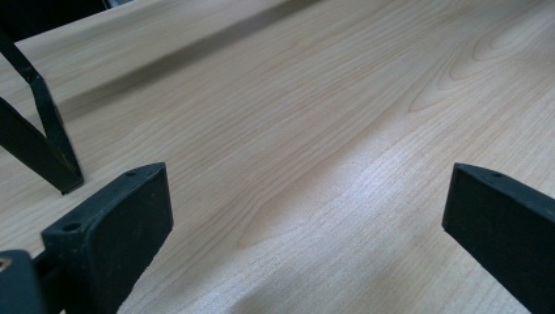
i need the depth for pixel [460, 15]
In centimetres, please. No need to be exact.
25 centimetres
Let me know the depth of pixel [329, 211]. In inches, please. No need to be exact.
5 inches
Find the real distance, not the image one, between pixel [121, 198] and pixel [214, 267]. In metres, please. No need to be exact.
0.07 metres
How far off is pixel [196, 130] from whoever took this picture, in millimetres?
193 millimetres
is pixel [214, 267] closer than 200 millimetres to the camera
yes
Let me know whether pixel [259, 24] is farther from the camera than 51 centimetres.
no
